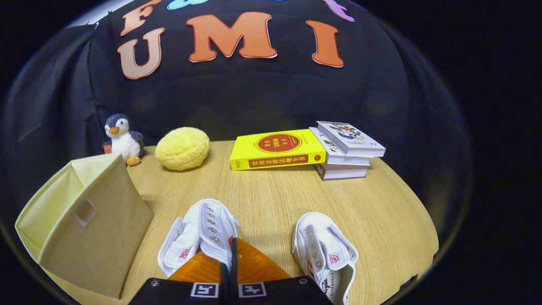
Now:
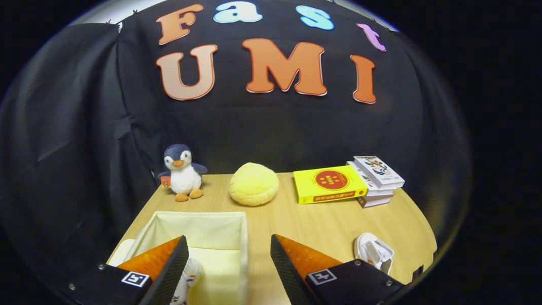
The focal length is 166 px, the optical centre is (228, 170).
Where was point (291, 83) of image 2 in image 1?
[234, 48]
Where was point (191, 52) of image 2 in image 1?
[144, 36]
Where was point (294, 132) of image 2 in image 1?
[243, 98]
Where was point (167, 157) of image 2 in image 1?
[106, 126]
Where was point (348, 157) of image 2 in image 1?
[311, 123]
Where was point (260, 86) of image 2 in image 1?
[202, 55]
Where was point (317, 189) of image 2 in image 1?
[255, 152]
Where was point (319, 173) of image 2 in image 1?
[266, 136]
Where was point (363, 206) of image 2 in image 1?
[322, 177]
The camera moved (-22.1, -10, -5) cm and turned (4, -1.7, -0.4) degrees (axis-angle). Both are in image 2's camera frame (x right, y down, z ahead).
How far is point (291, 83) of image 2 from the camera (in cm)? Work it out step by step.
In image 1: (234, 48)
Lens distortion: too large to triangulate
Depth by eye ≈ 58.6 cm
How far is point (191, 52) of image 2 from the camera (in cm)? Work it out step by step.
In image 1: (144, 36)
Lens distortion: too large to triangulate
Depth by eye ≈ 56.9 cm
